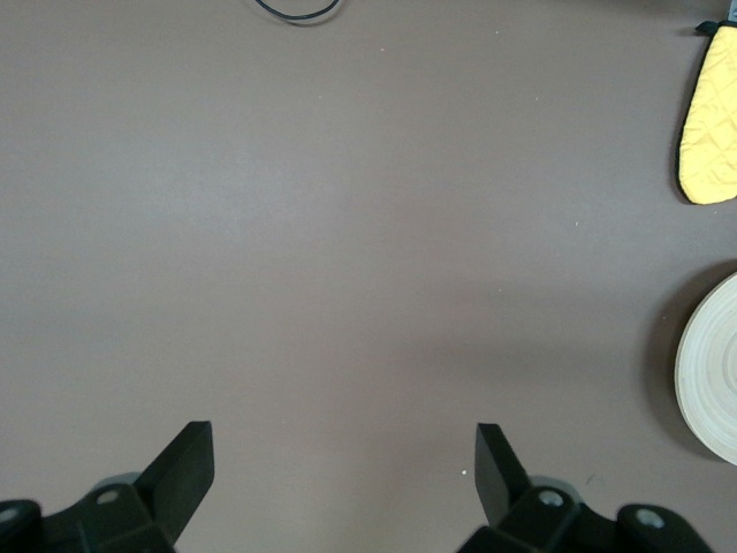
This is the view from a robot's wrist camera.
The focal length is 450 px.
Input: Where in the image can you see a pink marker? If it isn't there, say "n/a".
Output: n/a
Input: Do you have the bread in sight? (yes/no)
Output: No
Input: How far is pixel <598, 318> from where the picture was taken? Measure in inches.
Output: Close to 25.0 inches.
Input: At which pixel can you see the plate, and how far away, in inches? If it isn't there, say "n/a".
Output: <709, 370>, 24.9 inches
